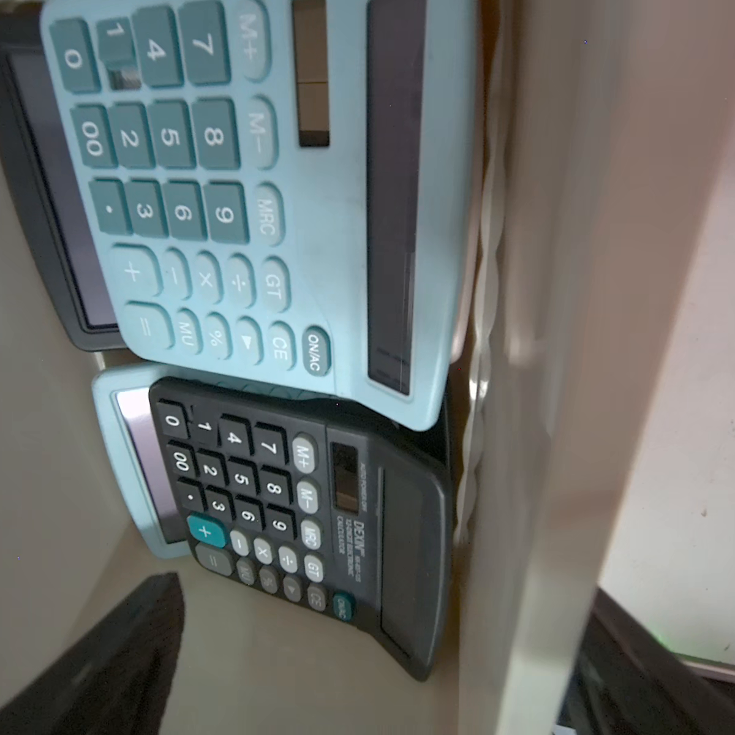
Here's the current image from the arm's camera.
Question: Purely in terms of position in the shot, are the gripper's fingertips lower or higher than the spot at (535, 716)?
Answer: Higher

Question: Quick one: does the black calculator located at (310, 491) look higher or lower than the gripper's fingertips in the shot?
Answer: Higher

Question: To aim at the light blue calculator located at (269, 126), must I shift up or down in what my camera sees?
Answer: Up

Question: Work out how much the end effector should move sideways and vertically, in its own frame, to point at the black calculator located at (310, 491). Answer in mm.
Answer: Left: 29 mm; down: 36 mm

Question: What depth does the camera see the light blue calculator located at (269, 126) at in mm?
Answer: 122 mm

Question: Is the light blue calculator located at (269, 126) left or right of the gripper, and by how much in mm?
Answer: Left: 32 mm

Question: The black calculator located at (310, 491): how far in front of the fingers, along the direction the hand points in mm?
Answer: 73 mm

